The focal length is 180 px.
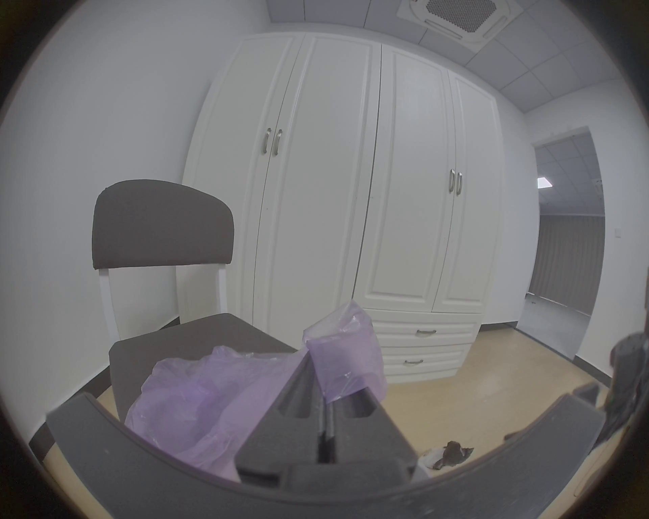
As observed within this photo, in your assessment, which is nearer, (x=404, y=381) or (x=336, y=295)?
(x=336, y=295)

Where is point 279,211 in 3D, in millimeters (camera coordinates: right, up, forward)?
(-169, 186, 633)

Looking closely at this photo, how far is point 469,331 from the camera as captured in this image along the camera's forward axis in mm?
750

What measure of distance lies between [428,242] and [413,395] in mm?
779

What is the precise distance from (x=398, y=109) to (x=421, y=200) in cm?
42.3

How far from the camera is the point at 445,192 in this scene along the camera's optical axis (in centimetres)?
64.0

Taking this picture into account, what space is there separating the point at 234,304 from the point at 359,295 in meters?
0.53

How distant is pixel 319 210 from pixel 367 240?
21.8cm

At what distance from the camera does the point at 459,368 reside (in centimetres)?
88.8

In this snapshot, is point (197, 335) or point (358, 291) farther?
point (358, 291)

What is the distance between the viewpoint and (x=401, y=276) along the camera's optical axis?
2.269 ft

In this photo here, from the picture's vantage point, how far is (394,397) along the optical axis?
27.49 inches

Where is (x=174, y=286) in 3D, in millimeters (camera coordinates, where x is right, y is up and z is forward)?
(-897, -155, 844)

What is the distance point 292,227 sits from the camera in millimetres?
644

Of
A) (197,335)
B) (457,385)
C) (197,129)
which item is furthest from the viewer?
(457,385)

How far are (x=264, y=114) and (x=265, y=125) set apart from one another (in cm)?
5.5

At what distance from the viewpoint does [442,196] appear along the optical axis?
2.110ft

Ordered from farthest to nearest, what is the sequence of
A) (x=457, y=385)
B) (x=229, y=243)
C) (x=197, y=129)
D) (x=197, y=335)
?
(x=457, y=385), (x=197, y=129), (x=229, y=243), (x=197, y=335)

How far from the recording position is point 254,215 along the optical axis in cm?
63.1

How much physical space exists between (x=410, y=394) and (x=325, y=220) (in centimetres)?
95.9

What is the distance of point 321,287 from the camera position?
684 millimetres

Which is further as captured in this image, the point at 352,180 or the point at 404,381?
the point at 404,381

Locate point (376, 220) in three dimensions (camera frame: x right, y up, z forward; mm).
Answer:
(202, 153, 651)
